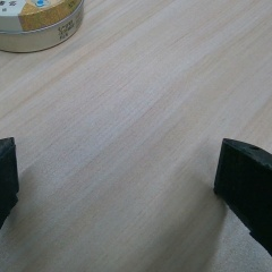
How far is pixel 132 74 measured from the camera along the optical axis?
0.13 meters

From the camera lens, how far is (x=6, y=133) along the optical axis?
107mm

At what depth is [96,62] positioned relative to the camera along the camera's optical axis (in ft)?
0.44

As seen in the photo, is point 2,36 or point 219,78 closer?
point 2,36

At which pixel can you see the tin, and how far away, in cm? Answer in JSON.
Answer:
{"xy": [24, 23], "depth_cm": 11.3}

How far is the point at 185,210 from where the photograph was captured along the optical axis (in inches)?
4.08

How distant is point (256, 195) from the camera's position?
7.9cm

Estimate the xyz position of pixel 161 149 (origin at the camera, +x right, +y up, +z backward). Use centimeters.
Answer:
(1.1, -0.6, -11.5)

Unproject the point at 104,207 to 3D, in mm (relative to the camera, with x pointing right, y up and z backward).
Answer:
(-13, -29, -99)

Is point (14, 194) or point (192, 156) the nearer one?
point (14, 194)

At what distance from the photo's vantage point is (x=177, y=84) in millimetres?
134

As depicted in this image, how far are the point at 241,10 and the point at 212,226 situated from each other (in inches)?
5.50

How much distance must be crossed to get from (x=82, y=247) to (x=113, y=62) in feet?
0.31

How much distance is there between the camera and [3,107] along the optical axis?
113 mm

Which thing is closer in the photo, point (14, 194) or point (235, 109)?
point (14, 194)

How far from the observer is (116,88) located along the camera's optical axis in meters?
0.13

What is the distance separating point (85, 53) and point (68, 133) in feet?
0.17

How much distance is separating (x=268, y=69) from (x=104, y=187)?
0.366 ft
